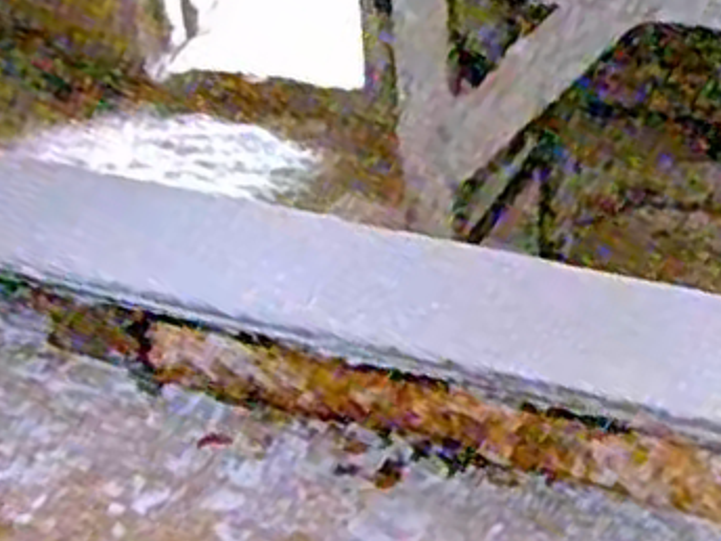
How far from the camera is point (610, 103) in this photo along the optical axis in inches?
61.15

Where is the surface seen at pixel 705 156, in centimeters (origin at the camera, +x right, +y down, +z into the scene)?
(42.2, -13.8, 154.5)

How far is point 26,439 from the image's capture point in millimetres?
690

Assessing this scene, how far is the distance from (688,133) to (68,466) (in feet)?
3.526

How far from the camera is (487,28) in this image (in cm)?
159.8

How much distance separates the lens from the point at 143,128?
2.881m

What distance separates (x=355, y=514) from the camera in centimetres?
63.0

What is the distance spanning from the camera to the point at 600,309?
0.834 meters

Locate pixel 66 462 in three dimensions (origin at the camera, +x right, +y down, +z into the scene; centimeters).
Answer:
(-15.2, 10.1, 67.3)

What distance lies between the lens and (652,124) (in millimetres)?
1558

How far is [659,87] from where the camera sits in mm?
1532

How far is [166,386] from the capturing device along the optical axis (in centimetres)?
71.9

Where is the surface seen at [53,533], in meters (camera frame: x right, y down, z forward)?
(-0.149, 0.129, 0.629)
